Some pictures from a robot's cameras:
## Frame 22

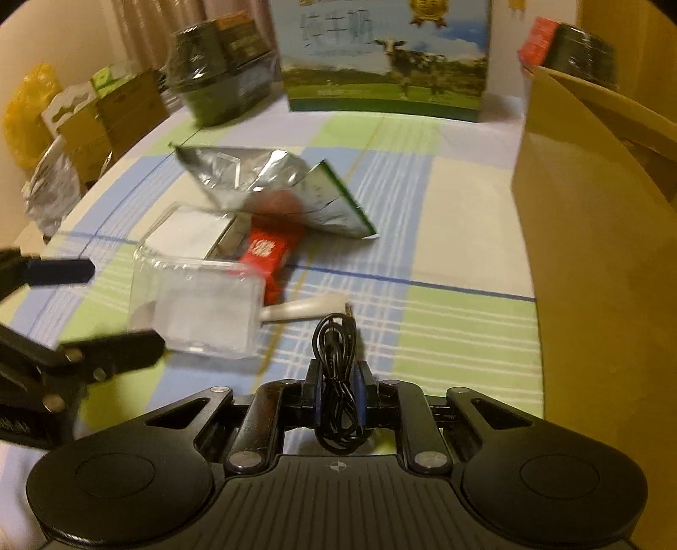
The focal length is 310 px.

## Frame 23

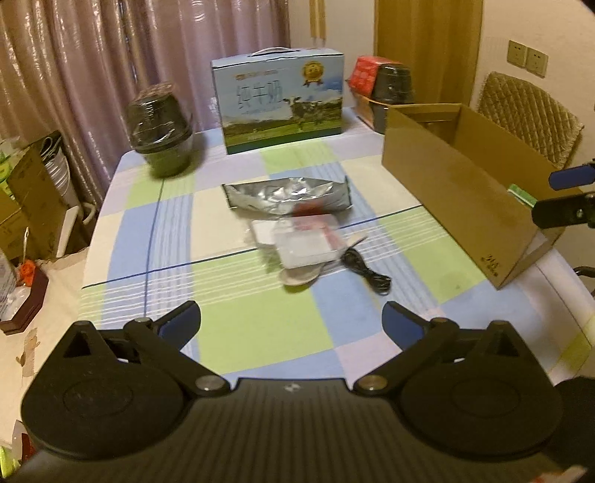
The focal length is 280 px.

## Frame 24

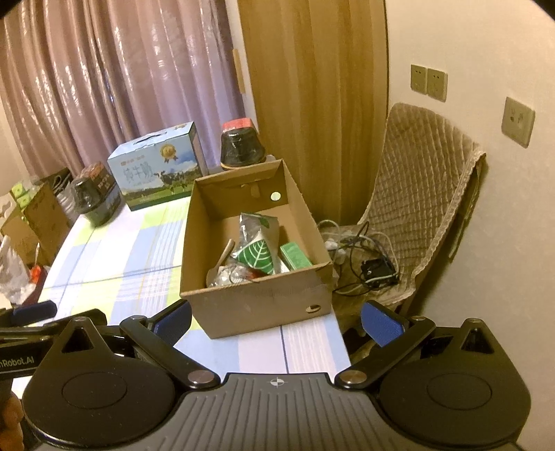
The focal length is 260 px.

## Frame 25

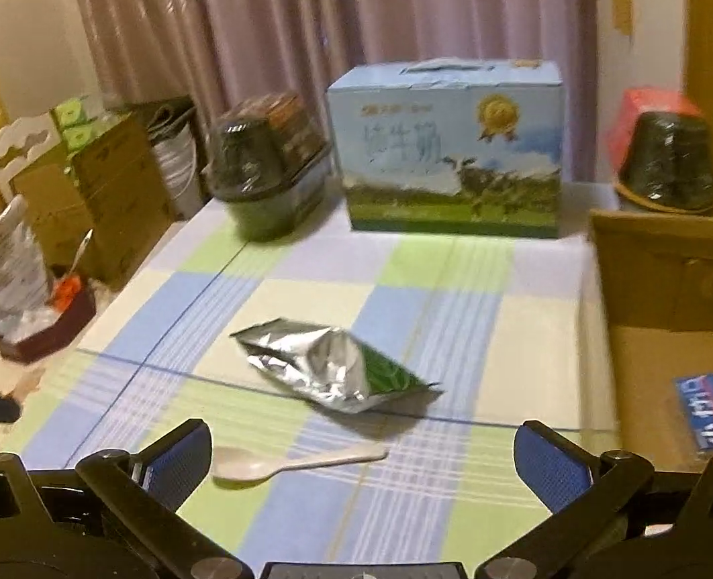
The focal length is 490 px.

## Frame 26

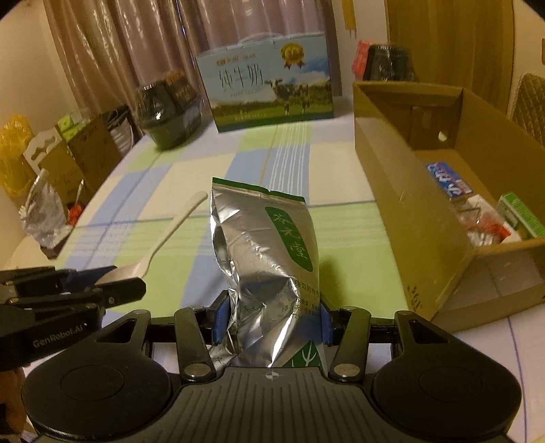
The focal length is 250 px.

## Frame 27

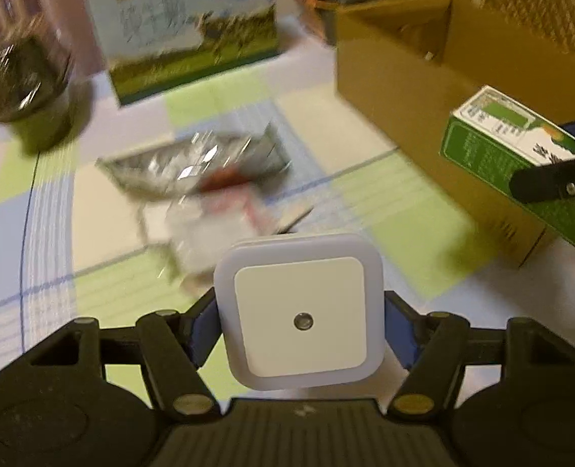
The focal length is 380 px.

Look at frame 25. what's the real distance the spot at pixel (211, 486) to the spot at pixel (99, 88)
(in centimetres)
193.3 centimeters.
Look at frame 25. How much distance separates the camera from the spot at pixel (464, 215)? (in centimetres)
62.1 centimeters.
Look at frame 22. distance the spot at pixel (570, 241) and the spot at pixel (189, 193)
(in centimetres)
35.8 centimeters.
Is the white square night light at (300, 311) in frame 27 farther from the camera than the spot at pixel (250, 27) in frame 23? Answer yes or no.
No.
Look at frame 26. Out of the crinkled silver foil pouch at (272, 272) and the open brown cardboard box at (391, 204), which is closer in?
The crinkled silver foil pouch.
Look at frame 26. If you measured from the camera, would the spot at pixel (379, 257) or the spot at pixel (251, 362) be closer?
The spot at pixel (251, 362).
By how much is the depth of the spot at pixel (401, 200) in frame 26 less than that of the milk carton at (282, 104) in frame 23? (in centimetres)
32.4 centimeters.
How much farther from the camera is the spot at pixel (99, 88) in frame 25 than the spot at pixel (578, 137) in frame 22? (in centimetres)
164.3 centimeters.
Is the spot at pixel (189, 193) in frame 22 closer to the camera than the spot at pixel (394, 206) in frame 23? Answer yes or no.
Yes.
